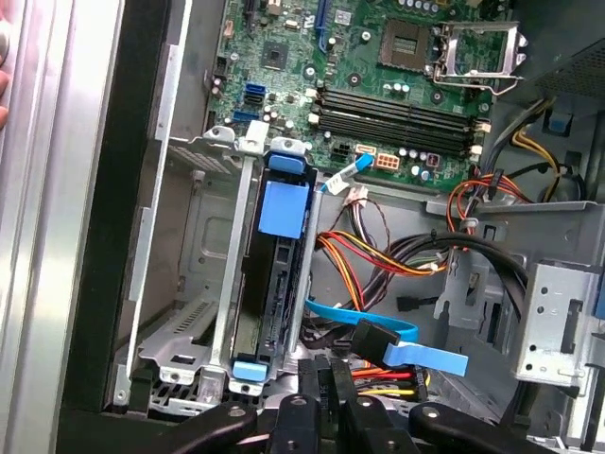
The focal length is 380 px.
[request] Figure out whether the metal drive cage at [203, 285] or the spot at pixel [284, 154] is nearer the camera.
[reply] spot at pixel [284, 154]
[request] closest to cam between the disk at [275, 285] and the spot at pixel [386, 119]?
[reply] disk at [275, 285]
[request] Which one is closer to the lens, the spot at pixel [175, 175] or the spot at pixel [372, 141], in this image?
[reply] spot at pixel [175, 175]
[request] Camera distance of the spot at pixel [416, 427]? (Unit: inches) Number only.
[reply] 4.0
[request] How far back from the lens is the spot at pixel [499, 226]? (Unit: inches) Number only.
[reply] 11.4
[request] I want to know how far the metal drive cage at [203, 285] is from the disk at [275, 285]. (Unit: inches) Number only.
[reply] 6.6
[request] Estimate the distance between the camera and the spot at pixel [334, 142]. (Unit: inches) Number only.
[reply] 12.8
